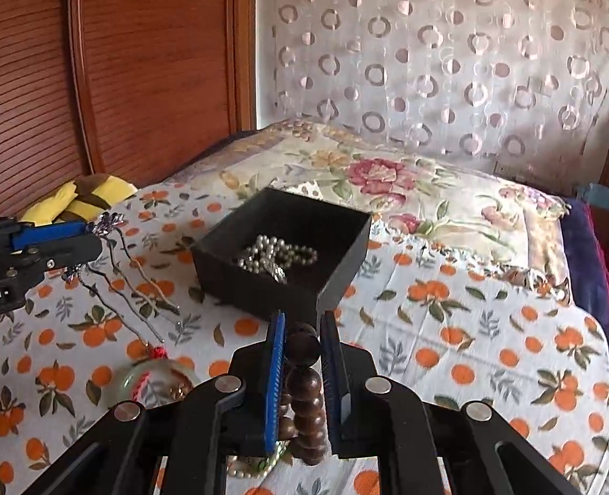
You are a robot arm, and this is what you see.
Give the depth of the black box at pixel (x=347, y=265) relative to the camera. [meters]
The black box at pixel (x=347, y=265) has a depth from the camera of 0.281 m.

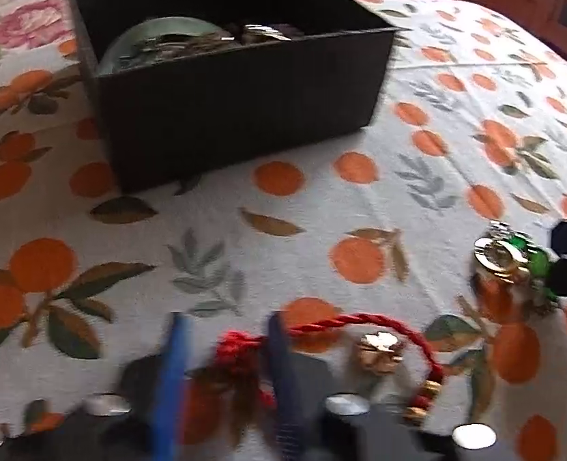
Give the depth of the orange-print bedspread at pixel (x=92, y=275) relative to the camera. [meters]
The orange-print bedspread at pixel (x=92, y=275) has a depth from the camera of 0.135 m.

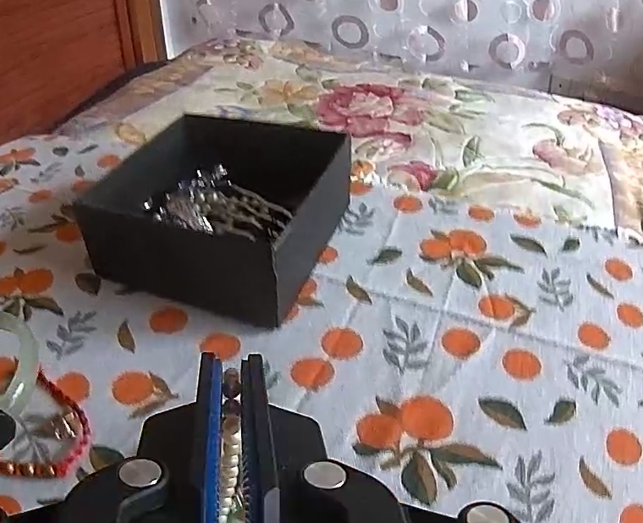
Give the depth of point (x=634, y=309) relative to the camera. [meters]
Point (x=634, y=309) has a depth from the camera of 0.280 m.

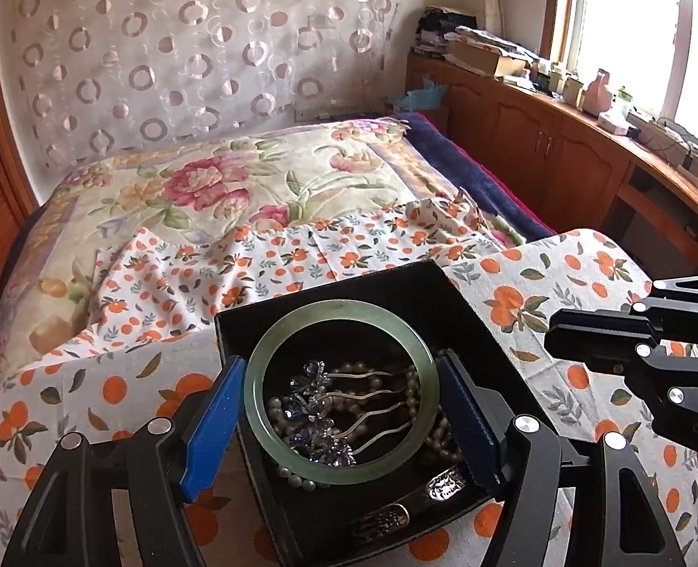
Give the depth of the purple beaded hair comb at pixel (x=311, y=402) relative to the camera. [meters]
The purple beaded hair comb at pixel (x=311, y=402) has a depth from the camera of 0.156 m.

